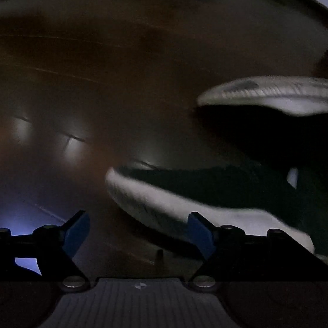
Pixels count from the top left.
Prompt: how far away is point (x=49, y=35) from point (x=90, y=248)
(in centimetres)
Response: about 49.7 centimetres

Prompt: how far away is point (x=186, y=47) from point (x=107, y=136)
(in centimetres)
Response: about 28.0 centimetres

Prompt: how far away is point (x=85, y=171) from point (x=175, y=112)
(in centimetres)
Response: about 17.2 centimetres

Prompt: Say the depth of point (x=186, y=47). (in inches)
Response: about 17.1 inches

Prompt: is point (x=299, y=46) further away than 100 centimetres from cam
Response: no

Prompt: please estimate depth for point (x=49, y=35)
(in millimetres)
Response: about 420 millimetres

